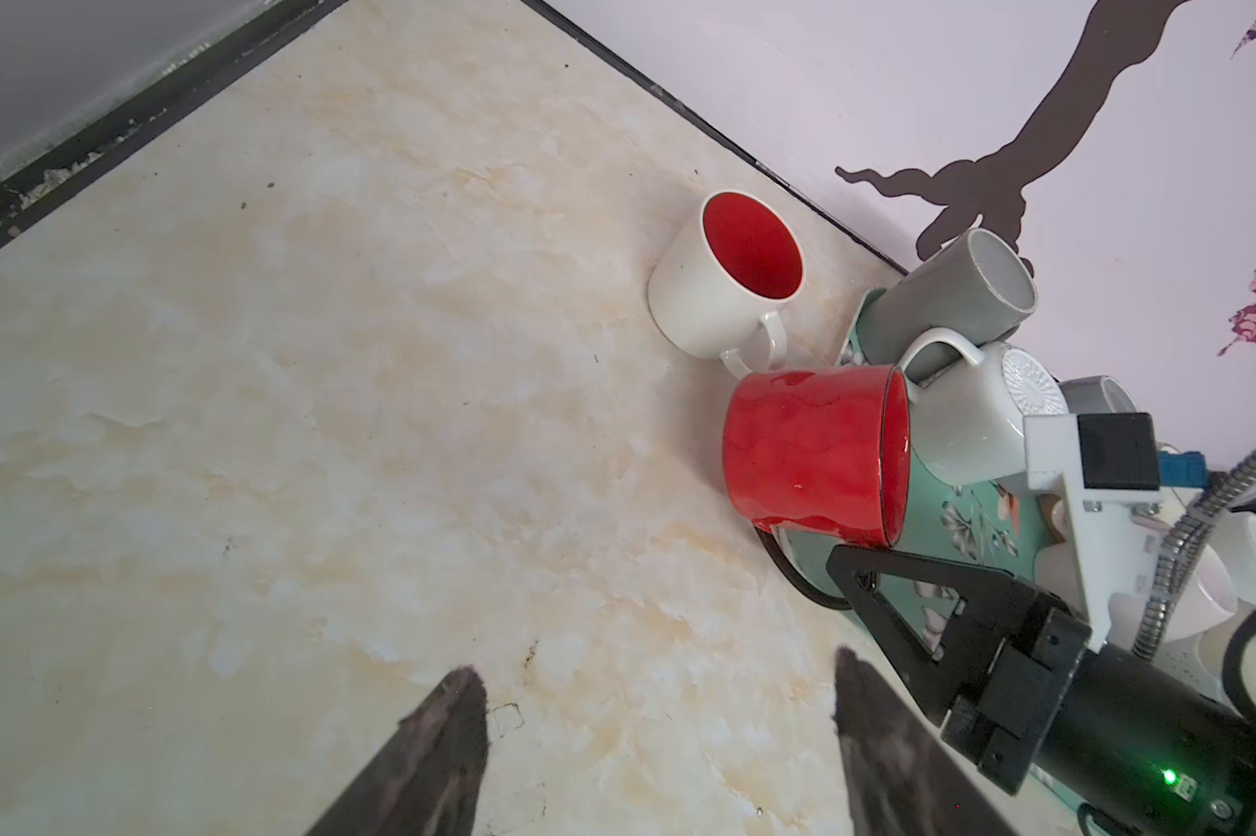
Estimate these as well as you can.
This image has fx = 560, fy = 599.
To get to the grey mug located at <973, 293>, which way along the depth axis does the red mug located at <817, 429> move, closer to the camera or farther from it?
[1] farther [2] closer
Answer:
1
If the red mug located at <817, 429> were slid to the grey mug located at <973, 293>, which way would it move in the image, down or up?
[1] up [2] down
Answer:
1
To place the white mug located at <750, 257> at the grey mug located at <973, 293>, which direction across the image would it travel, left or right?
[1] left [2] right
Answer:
2
